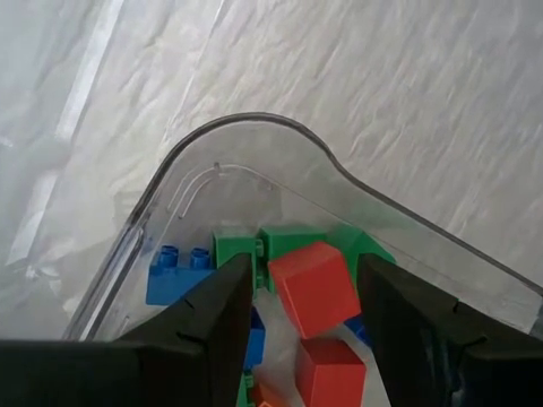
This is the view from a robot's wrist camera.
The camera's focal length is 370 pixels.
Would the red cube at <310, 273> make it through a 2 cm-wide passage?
No.

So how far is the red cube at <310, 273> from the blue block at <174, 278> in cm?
6.4 cm.

